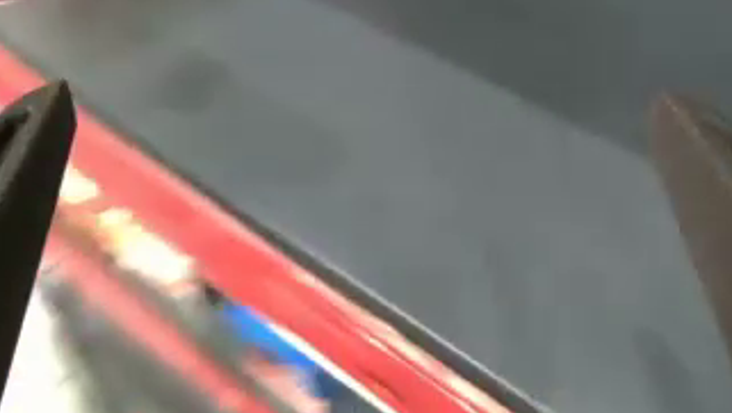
- far object the point at (705, 14) vs the point at (696, 407): The point at (705, 14)
- the point at (653, 3)–the point at (190, 311) distance: 52.3 cm
- camera depth of the point at (653, 3): 41.9 cm
- sensor-to-point at (190, 311) distance: 75.4 cm
- camera range to the point at (692, 368): 32.3 cm
